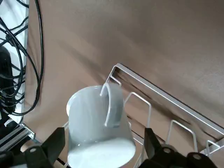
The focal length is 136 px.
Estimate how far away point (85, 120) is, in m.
0.12
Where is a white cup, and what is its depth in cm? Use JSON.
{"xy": [100, 127], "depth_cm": 11.5}
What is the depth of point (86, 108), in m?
0.13
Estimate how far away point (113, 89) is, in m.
0.12
